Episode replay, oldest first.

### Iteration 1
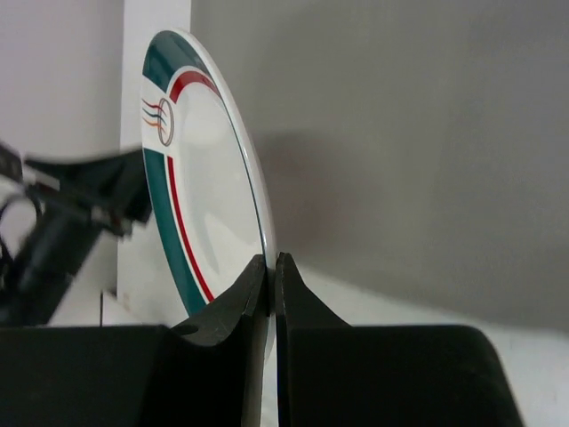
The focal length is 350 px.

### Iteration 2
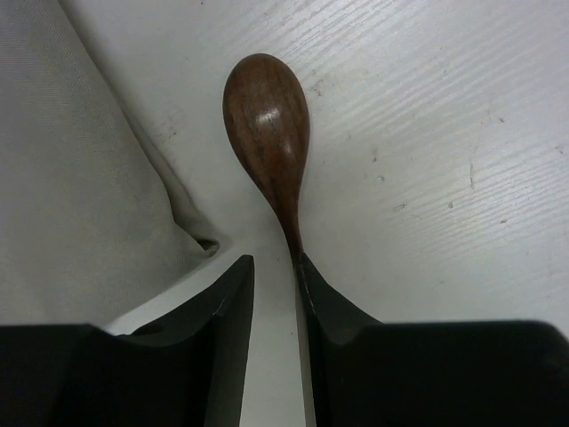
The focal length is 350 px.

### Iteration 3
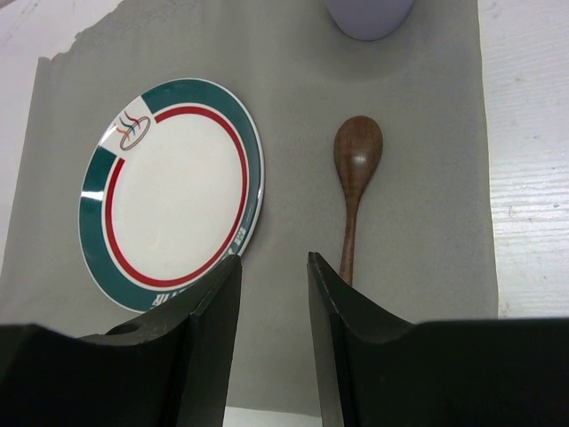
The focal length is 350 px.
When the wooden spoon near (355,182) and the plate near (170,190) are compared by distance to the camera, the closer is the wooden spoon.
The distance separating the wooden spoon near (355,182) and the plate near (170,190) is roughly 16.7cm.
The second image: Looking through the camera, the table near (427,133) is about 13.3cm away.
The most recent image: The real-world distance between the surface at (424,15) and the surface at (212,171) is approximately 19.3cm.
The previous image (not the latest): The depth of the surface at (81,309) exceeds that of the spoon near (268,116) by 4.6cm.
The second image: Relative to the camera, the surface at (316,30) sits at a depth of 12.7cm.
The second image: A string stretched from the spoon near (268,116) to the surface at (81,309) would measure 13.2cm.
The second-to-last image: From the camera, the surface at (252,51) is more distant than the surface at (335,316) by 5.1cm.
